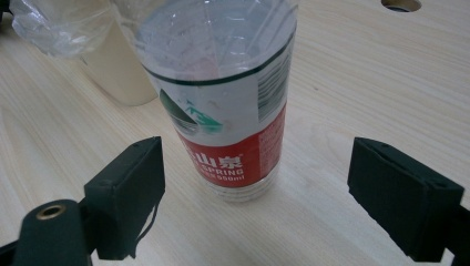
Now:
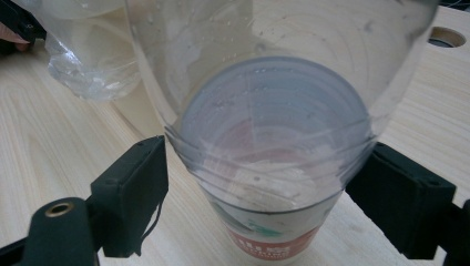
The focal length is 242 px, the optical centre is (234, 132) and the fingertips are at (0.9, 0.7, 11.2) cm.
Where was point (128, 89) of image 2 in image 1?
[95, 43]
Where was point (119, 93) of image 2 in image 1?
[86, 48]
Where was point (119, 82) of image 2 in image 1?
[85, 36]
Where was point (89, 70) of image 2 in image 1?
[54, 24]
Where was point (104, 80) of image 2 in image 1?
[70, 34]
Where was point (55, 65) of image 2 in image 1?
[21, 23]
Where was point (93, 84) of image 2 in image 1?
[60, 39]
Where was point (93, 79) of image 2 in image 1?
[59, 33]
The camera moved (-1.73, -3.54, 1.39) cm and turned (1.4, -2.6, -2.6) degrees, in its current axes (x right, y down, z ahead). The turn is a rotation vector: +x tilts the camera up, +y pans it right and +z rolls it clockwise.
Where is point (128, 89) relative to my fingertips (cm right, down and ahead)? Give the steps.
In image 1: (95, 43)
Lens distortion: small
With the camera's turn undone = (95, 43) rotated by (-1.4, 2.6, 2.6) degrees = (114, 46)
Parallax in y = 46 - 89 = -43 px
Pixels from centre = 46 - 132 = -86 px
Depth = (focal length · move down - pixels from centre · move ahead) / parallax = (242 · (-3.54) - (-86) · 1.39) / (-43) = (-856.68 - (-119.54)) / (-43) = -737.14 / (-43) = 17.1 cm
Right of the camera = (x - centre x) · depth / focal length = (128 - 234) · 17.1 / 242 = -7.5 cm
Down from the camera = (y - centre y) · depth / focal length = (89 - 132) · 17.1 / 242 = -3.0 cm
Offset = (right, down, depth) - fingertips = (-7.5, -3.0, 17.1) - (0.9, 0.7, 11.2) = (-8.4, -3.7, 5.9) cm
Would closing now pinch that exact spot? no
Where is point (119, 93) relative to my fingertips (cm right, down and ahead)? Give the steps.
In image 1: (86, 48)
Lens distortion: small
With the camera's turn undone = (86, 48) rotated by (-1.4, 2.6, 2.6) degrees = (105, 50)
Parallax in y = 50 - 93 = -43 px
Pixels from centre = 50 - 132 = -82 px
Depth = (focal length · move down - pixels from centre · move ahead) / parallax = (242 · (-3.54) - (-82) · 1.39) / (-43) = (-856.68 - (-113.98)) / (-43) = -742.7 / (-43) = 17.3 cm
Right of the camera = (x - centre x) · depth / focal length = (119 - 234) · 17.3 / 242 = -8.2 cm
Down from the camera = (y - centre y) · depth / focal length = (93 - 132) · 17.3 / 242 = -2.8 cm
Offset = (right, down, depth) - fingertips = (-8.2, -2.8, 17.3) - (0.9, 0.7, 11.2) = (-9.1, -3.5, 6.1) cm
Would closing now pinch that exact spot? no
